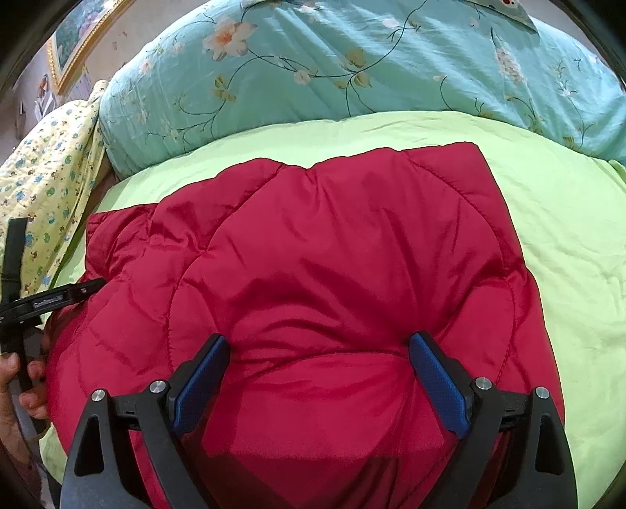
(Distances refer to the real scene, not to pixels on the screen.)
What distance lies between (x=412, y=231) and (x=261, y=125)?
429 millimetres

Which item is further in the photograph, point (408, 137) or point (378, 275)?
point (408, 137)

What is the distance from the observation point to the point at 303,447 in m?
0.09

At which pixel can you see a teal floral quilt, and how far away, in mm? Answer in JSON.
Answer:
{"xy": [352, 67], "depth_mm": 300}

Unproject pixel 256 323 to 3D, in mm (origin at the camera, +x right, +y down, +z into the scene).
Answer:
(-31, 28, 117)

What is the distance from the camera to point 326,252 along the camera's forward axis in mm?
115

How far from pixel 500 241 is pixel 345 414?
0.411 ft

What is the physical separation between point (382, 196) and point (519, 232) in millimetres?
172

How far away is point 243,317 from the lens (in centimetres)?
11.9

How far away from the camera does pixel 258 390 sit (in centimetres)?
10.6

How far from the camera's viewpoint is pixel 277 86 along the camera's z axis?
1.130ft

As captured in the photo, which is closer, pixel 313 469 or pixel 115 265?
pixel 313 469

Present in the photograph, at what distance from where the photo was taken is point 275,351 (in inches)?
4.46

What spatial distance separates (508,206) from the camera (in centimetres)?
19.3

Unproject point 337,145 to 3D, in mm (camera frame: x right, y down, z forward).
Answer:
(30, -187, 334)

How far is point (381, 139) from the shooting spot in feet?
1.04

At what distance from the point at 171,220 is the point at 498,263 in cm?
21.7
